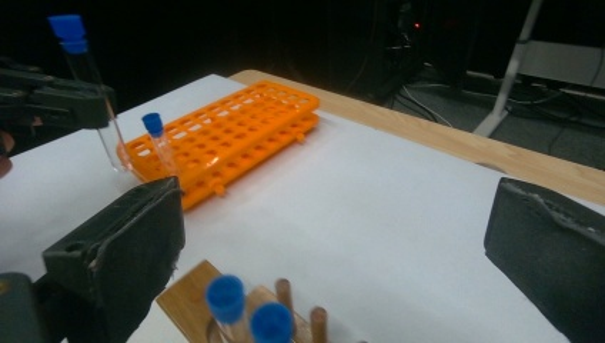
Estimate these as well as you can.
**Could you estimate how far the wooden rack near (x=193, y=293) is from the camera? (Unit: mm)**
Estimated at 174 millimeters.

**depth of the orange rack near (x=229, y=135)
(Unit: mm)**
The camera is 376 millimeters from the orange rack near (x=229, y=135).

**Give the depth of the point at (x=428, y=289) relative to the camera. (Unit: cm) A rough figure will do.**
Roughly 25 centimeters.

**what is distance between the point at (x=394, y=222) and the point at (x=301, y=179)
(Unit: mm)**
Close to 120 millimeters.

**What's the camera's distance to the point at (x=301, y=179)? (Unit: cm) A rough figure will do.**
Looks like 38 centimeters.

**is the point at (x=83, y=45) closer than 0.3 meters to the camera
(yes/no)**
Yes

